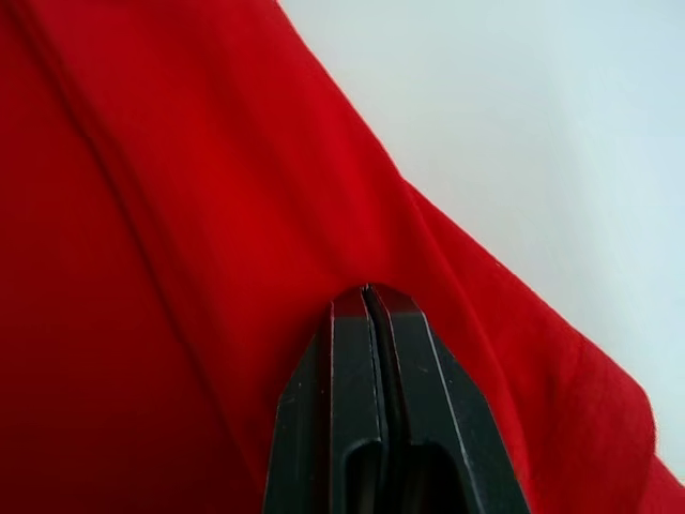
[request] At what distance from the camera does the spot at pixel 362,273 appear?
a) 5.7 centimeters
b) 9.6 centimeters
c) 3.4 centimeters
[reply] b
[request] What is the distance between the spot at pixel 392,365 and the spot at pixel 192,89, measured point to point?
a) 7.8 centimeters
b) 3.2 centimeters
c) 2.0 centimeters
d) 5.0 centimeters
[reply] a
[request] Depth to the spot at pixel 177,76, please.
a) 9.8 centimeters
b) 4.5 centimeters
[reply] a
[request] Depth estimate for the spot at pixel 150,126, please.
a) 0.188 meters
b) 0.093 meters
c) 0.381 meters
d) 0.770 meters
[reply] b
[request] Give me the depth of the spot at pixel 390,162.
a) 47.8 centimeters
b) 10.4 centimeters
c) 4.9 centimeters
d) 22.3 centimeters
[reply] b
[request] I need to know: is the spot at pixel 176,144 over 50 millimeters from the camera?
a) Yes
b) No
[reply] a
